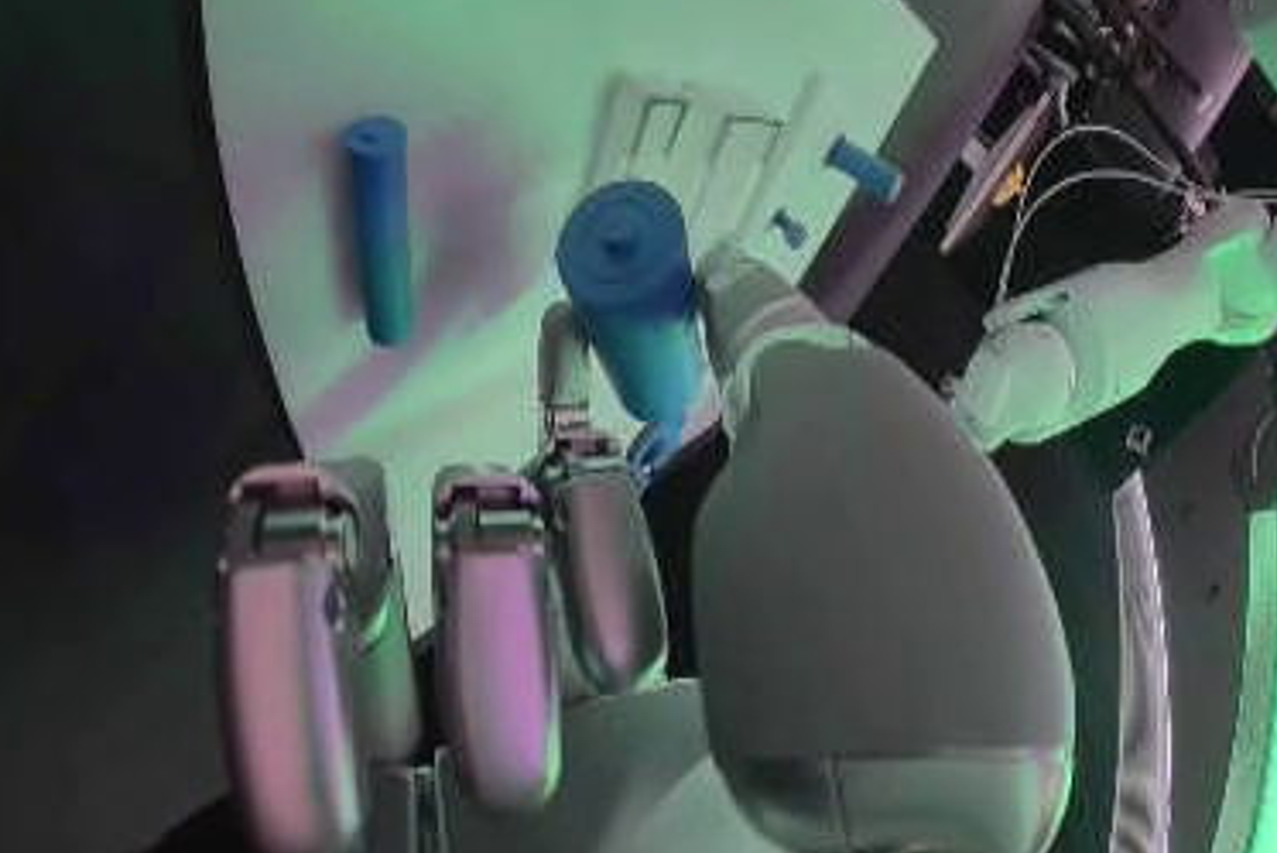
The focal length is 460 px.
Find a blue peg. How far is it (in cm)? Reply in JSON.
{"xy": [378, 220], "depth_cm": 8.7}
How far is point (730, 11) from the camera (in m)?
0.14
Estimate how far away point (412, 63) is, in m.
0.08
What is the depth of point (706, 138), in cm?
15.2
